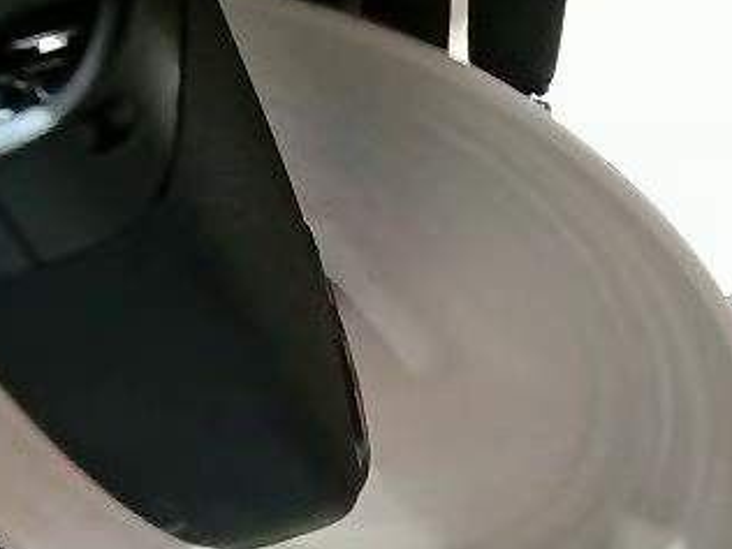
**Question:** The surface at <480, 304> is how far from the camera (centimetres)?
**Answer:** 11.3 centimetres

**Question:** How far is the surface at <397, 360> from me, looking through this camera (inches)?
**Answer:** 5.0 inches

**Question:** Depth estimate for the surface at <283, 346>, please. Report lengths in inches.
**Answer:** 3.0 inches

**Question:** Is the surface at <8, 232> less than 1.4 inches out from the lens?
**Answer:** No

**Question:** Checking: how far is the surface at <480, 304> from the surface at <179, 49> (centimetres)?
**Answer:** 6.8 centimetres

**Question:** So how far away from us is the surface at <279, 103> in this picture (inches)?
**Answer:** 3.4 inches

